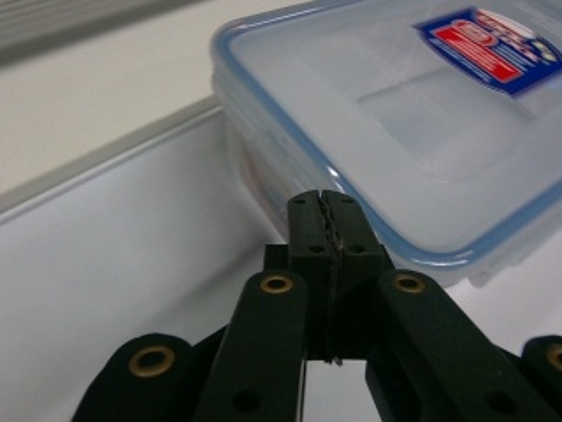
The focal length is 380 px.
does pixel (273, 217) exceed 10cm in distance from the camera
Return JSON.
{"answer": true}
Estimate how far from the lens pixel (343, 407) is. [centimetres] Return JSON.
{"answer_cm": 13.6}
Please report the distance between the lens and pixel (278, 204). [centimetres] Return JSON.
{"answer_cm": 16.4}
What's the z-distance of pixel (34, 350) from the camera? [centimetres] Return JSON.
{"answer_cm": 13.6}
Need the closer of pixel (183, 243) and pixel (285, 153) to the camera. Return JSON.
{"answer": "pixel (285, 153)"}
What distance separates pixel (60, 331) from the camera? [centimetres] Return JSON.
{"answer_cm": 14.1}
